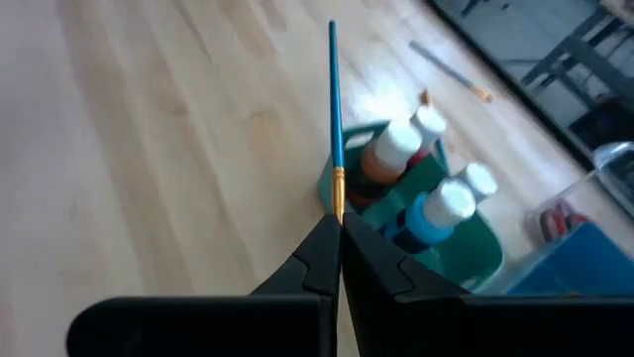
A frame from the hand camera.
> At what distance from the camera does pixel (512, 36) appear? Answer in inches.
141.0 inches
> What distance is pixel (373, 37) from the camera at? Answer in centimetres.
51.6 centimetres
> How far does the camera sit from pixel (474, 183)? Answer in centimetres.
22.3 centimetres
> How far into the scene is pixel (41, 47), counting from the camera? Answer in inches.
10.7 inches
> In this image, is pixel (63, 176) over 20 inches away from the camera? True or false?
False
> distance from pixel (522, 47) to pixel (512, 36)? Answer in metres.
0.177 metres
